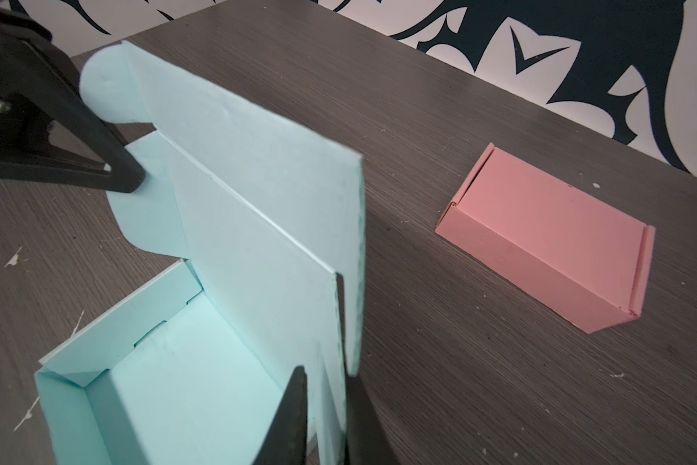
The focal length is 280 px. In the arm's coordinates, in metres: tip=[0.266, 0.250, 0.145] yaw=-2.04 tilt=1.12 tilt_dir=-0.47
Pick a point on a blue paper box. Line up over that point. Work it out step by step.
Blue paper box: pixel (247, 212)
Spot straight below the gripper: (330, 378)
Offset right in the picture ≈ -0.032 m
Offset up in the picture ≈ 0.047 m
Picture right, in the arm's axes = (cos(yaw), sin(yaw)) = (cos(-2.04), sin(-2.04)) = (-0.452, -0.892)
Picture up, in the arm's axes = (-sin(yaw), cos(yaw)) = (0.892, -0.452)
Move = offset right * picture right + offset up * picture up = -0.032 * (-0.452, -0.892) + 0.047 * (0.892, -0.452) = (0.056, 0.007) m
New position = tip + move = (0.266, 0.250) + (0.056, 0.007) = (0.322, 0.257) m
Length of the move = sqrt(0.056^2 + 0.007^2) = 0.056 m
Lined up already (within 0.02 m)? 0.056 >= 0.02, so no
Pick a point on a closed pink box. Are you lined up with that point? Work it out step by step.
Closed pink box: pixel (547, 244)
Spot straight below the gripper: (330, 378)
Offset right in the picture ≈ 0.184 m
Offset up in the picture ≈ 0.112 m
Picture right, in the arm's axes = (cos(yaw), sin(yaw)) = (cos(-2.04), sin(-2.04)) = (-0.452, -0.892)
Picture up, in the arm's axes = (-sin(yaw), cos(yaw)) = (0.892, -0.452)
Move = offset right * picture right + offset up * picture up = 0.184 * (-0.452, -0.892) + 0.112 * (0.892, -0.452) = (0.017, -0.215) m
New position = tip + move = (0.266, 0.250) + (0.017, -0.215) = (0.283, 0.035) m
Length of the move = sqrt(0.017^2 + (-0.215)^2) = 0.216 m
Lined up (within 0.02 m)? 0.216 >= 0.02, so no
